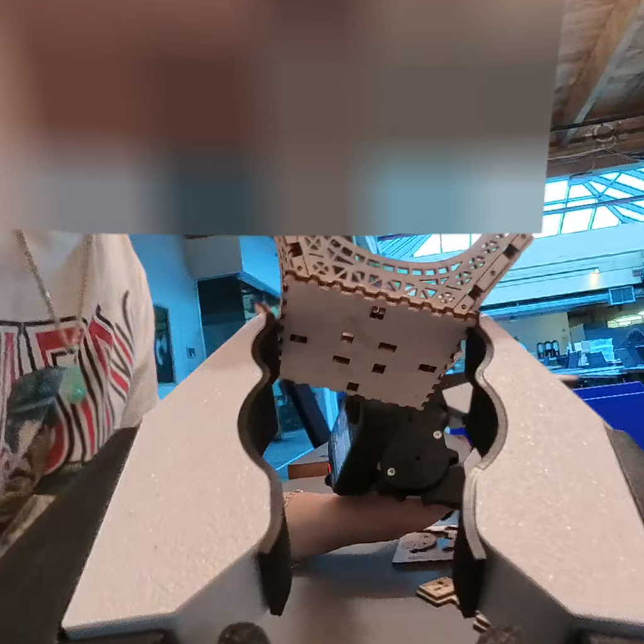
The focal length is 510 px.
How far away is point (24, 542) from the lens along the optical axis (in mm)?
73

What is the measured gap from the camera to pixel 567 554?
64mm

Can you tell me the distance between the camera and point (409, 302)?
0.389ft

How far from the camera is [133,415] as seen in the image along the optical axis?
1.250ft

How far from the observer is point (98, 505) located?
7.8 cm

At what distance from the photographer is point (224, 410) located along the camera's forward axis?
0.315 ft

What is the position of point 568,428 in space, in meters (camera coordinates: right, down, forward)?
(0.045, 0.020, 0.085)

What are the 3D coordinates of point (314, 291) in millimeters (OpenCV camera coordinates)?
(-1, -6, 119)

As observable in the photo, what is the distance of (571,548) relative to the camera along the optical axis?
64 millimetres

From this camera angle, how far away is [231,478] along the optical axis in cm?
8.0

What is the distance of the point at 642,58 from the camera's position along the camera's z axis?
4.387m
